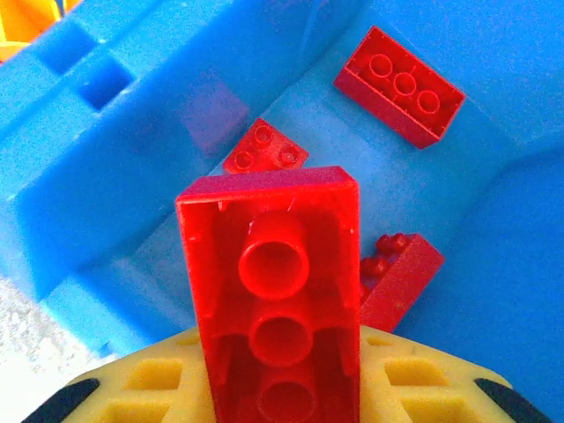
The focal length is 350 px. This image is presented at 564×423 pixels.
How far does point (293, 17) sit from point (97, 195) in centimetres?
8.8

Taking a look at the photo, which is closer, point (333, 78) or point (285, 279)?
point (285, 279)

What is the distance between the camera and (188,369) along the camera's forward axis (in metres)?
0.068

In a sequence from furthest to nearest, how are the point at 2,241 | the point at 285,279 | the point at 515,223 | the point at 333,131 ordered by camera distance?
the point at 333,131 > the point at 515,223 > the point at 2,241 > the point at 285,279

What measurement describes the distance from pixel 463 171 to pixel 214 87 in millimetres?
164

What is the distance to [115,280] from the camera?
137mm

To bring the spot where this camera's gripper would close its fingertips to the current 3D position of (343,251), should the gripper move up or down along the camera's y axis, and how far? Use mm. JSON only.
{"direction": "up", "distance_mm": 28}

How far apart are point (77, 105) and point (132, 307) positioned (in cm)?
8.6

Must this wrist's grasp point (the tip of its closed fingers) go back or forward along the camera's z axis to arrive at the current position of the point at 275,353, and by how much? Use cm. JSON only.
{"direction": "back", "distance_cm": 2.9}

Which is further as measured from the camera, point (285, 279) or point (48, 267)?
point (48, 267)

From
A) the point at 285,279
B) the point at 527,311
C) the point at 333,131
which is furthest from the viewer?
the point at 333,131

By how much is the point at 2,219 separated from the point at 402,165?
18.4 cm

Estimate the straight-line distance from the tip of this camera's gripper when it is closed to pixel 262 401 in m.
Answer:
0.028

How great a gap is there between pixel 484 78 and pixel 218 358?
0.674 feet

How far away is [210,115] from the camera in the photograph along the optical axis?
0.395 feet

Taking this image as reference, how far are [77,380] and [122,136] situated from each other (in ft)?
0.178

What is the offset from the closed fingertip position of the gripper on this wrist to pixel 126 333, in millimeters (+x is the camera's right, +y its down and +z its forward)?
(-57, 8, 28)

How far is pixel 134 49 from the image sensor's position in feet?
0.247

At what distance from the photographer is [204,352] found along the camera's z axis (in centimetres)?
6.5

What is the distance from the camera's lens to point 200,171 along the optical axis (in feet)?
0.526

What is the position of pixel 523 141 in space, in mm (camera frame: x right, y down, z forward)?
(142, -41, 200)

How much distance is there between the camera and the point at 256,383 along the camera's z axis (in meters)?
0.068

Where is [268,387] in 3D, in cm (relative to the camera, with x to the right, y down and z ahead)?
(-0.3, 3.3, 6.5)

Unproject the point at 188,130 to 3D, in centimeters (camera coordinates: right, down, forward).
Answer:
(-3.2, -2.7, 11.4)

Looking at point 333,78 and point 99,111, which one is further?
point 333,78

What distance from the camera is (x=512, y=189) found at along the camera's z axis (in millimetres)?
185

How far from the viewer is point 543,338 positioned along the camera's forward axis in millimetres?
110
